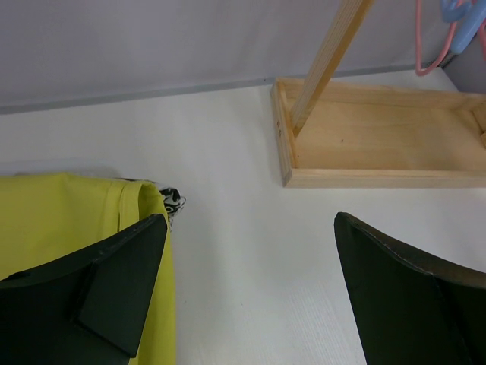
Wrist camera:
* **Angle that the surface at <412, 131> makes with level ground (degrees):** 0 degrees
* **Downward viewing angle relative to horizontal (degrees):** 62 degrees
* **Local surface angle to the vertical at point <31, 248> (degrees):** 80 degrees
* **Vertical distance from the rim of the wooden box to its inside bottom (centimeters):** 4.5 cm
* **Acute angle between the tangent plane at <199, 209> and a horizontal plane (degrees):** 0 degrees
